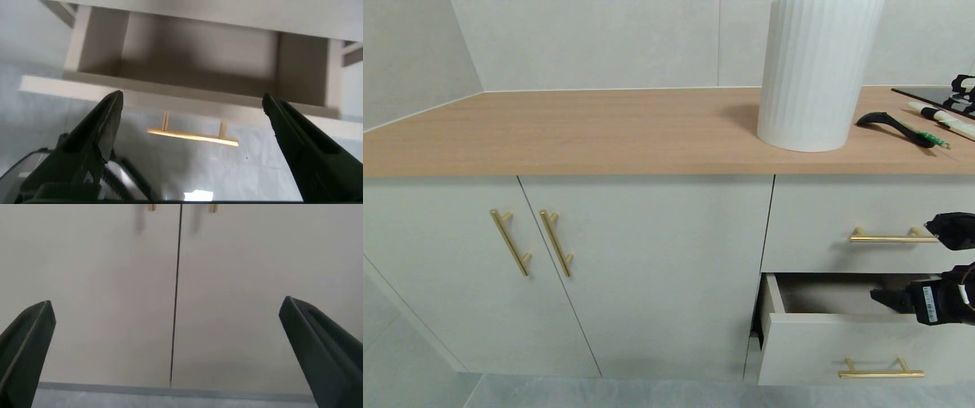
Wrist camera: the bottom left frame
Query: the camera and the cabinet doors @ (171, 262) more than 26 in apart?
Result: No
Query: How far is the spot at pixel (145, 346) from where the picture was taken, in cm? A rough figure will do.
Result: Roughly 60 cm
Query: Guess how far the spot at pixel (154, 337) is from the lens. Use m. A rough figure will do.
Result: Roughly 0.59 m
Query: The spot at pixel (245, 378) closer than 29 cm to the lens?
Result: No
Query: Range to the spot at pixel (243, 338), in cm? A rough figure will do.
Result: Roughly 60 cm
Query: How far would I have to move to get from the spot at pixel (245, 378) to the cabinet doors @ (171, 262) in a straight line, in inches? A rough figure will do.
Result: Roughly 13 in
